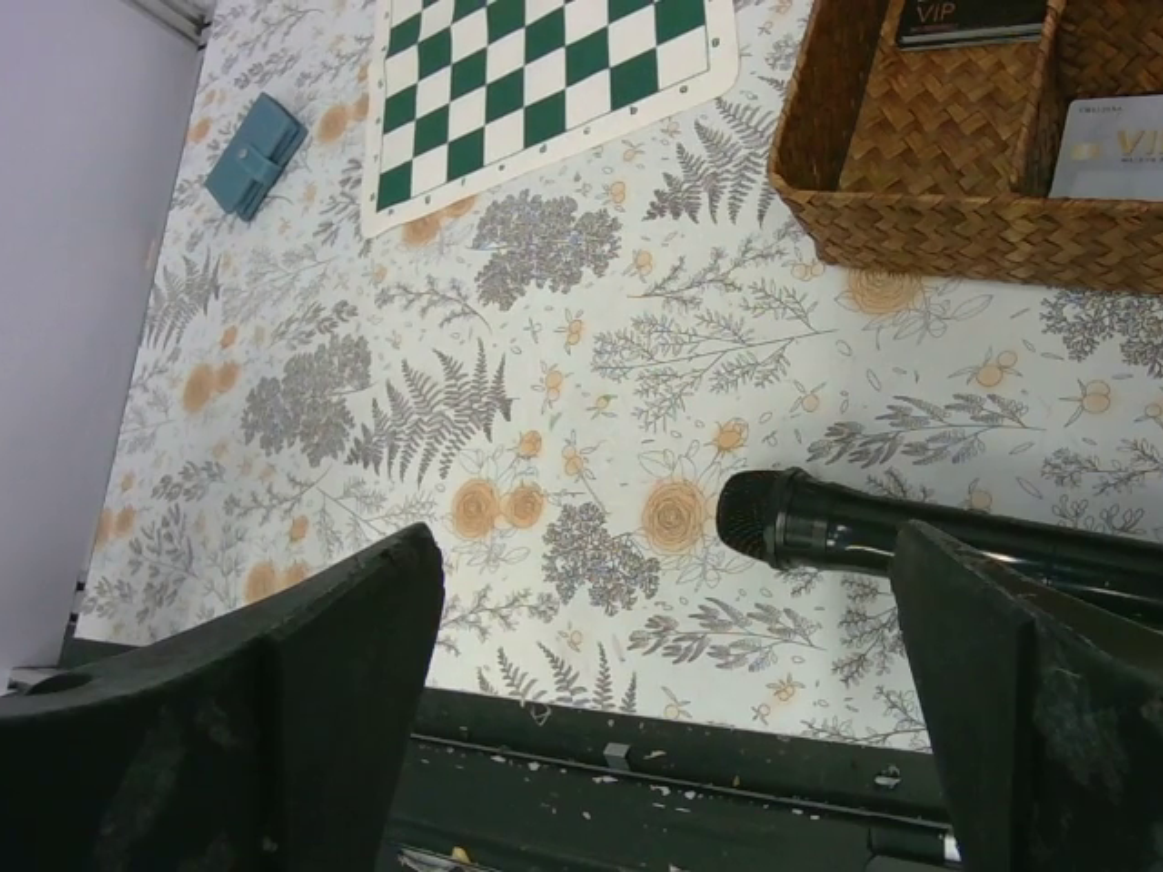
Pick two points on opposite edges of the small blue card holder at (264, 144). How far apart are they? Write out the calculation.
Physical size ≈ 10.5 cm
Edge pixels: (222, 207), (285, 111)
Size in the image = √((285 − 222)² + (207 − 111)²) = 115 px
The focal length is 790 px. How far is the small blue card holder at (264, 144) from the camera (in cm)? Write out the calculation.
Distance from the camera = focal length × physical size ÷ size in the image = 790 × 10.5 ÷ 115 = 72.1 cm
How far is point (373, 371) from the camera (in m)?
0.59
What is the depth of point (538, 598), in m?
0.47
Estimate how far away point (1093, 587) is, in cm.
30.6
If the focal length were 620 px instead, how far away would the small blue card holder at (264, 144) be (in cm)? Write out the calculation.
Distance from the camera = focal length × physical size ÷ size in the image = 620 × 10.5 ÷ 115 = 56.6 cm
